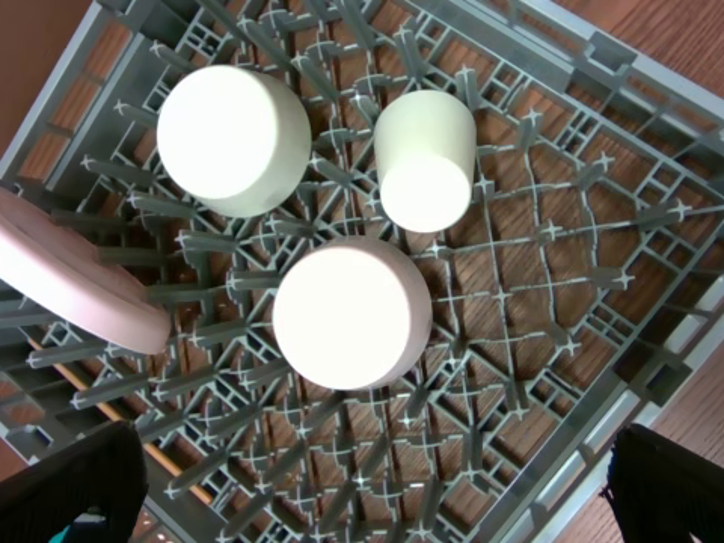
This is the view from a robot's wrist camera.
Point (596, 122) — depth?
A) 37.0 cm B) 17.1 cm
Answer: A)
I want the depth gap: how far behind point (29, 474) is point (584, 507)?
A) 52.3 cm B) 18.8 cm C) 11.3 cm D) 31.4 cm
Answer: D)
Along the viewing direction, how far away is point (46, 300)?
A) 18.0 cm B) 28.2 cm C) 44.3 cm D) 69.4 cm
Answer: B)
I'd like to know the distance between point (29, 474) and point (584, 507).
A) 13.6 cm B) 19.8 cm C) 28.8 cm D) 41.9 cm
Answer: D)
Guess how far point (718, 329) is from the lens.
A) 27.1 cm B) 8.6 cm C) 15.2 cm
Answer: A)
Distance from point (46, 300) to point (163, 248)?
A) 17.7 cm B) 35.5 cm C) 50.2 cm D) 25.1 cm
Answer: A)
